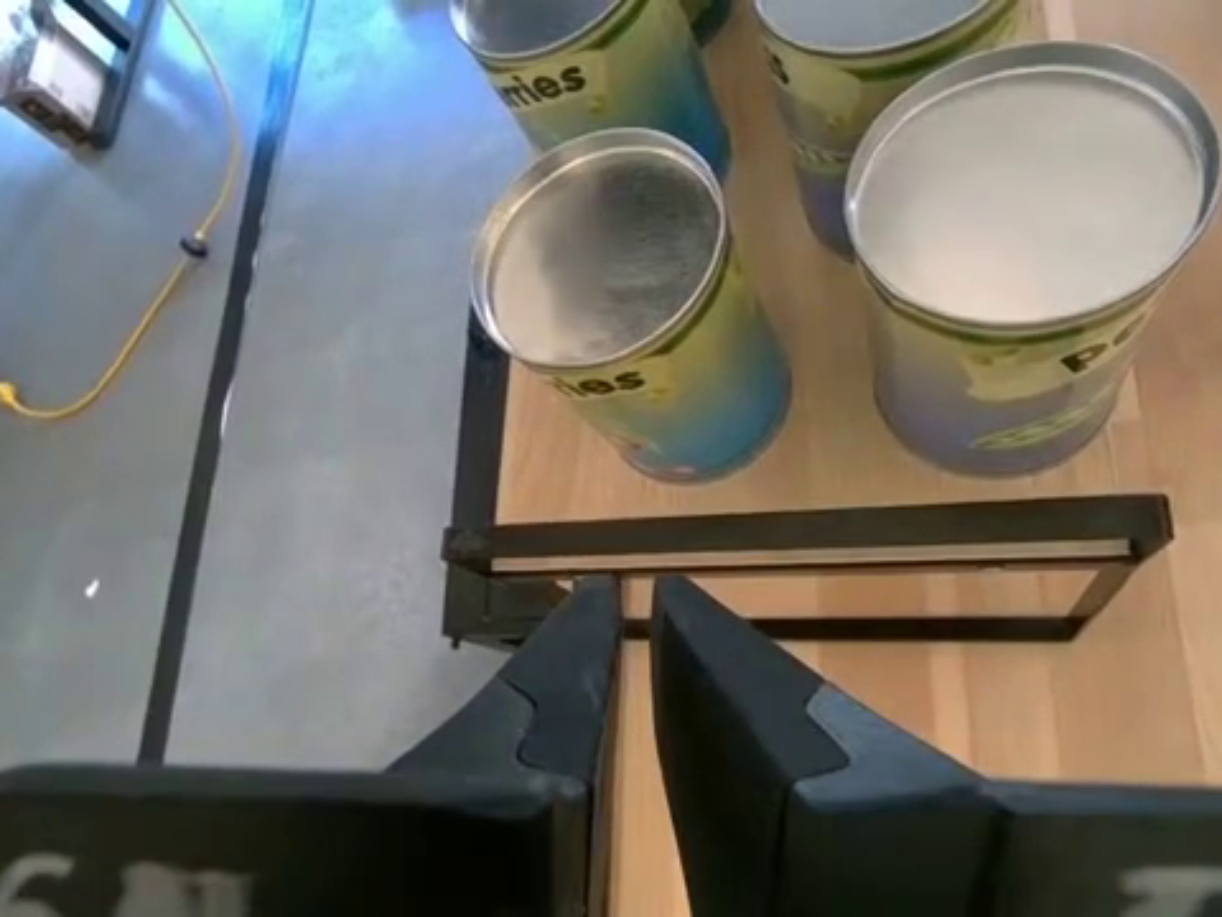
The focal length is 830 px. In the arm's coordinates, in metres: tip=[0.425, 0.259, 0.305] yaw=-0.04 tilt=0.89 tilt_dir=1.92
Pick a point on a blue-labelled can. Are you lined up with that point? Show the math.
Blue-labelled can: at (589, 62)
Spot straight below the gripper: (877, 786)
Gap right in the image ≈ -0.024 m
Gap up in the image ≈ 0.182 m
Image right, in the arm's axes = (cos(yaw), sin(yaw)) = (cos(-0.04), sin(-0.04)) = (0.999, -0.040)
Image up, in the arm's axes = (-sin(yaw), cos(yaw)) = (0.040, 0.999)
Move = gap right * image right + gap up * image up = -0.024 * (0.999, -0.040) + 0.182 * (0.040, 0.999) = (-0.017, 0.183) m
Goal = tip + move = (0.425, 0.259) + (-0.017, 0.183) = (0.408, 0.442) m
Length of the move = sqrt((-0.017)^2 + 0.183^2) = 0.184 m
Lined up (within 0.02 m)? 0.184 >= 0.02, so no
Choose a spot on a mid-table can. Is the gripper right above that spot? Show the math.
Mid-table can: at (849, 49)
Spot straight below the gripper: (877, 786)
Gap right in the image ≈ 0.044 m (as if seen from straight overhead; perspective puts the point's pixel left of the landing spot)
Gap up in the image ≈ 0.146 m
Image right, in the arm's axes = (cos(yaw), sin(yaw)) = (cos(-0.04), sin(-0.04)) = (0.999, -0.040)
Image up, in the arm's axes = (-sin(yaw), cos(yaw)) = (0.040, 0.999)
Move = gap right * image right + gap up * image up = 0.044 * (0.999, -0.040) + 0.146 * (0.040, 0.999) = (0.050, 0.144) m
Goal = tip + move = (0.425, 0.259) + (0.050, 0.144) = (0.475, 0.403) m
Length of the move = sqrt(0.050^2 + 0.144^2) = 0.152 m
Lined up (within 0.02 m)? 0.152 >= 0.02, so no
